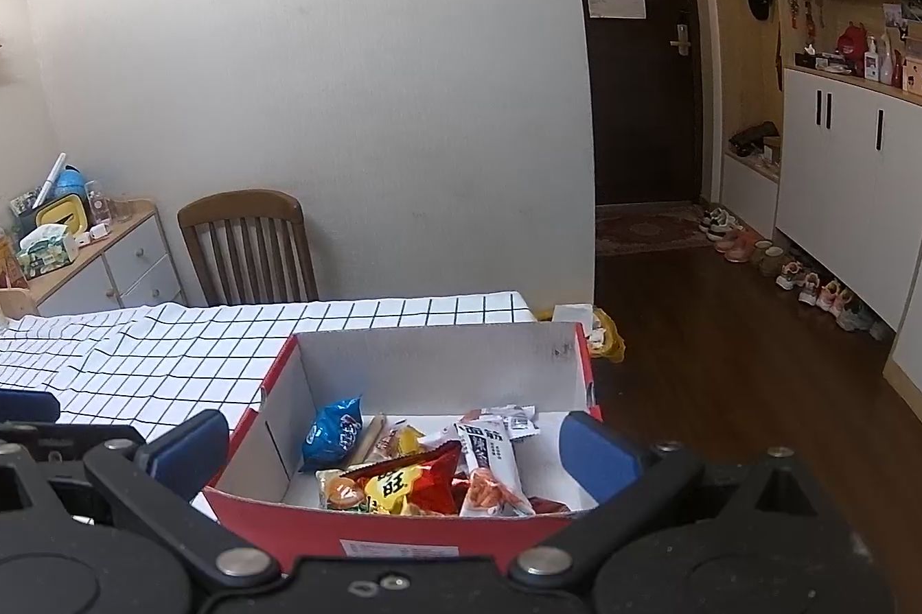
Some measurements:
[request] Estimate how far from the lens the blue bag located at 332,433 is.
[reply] It's 46.3 cm away.
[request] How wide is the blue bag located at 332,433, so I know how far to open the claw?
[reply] Roughly 4.5 cm.
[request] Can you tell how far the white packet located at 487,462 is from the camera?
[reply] Estimated at 34.7 cm.
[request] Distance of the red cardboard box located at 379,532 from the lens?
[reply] I'd say 30.5 cm.
